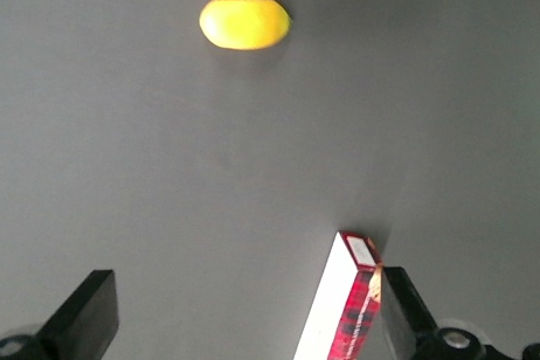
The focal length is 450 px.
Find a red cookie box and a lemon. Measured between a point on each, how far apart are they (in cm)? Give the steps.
Red cookie box: pixel (344, 330), depth ~ 48.8 cm
Lemon: pixel (242, 23), depth ~ 42.3 cm
Gap in the image plane ~ 33.3 cm
Depth gap = 48.8 - 42.3 = 6.5 cm
Distance = sqrt(gap in the image plane**2 + depth gap**2) = sqrt(33.3**2 + 6.5**2) = 33.9 cm
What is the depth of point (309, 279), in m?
0.566
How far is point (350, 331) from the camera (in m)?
0.488
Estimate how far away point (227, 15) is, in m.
0.421
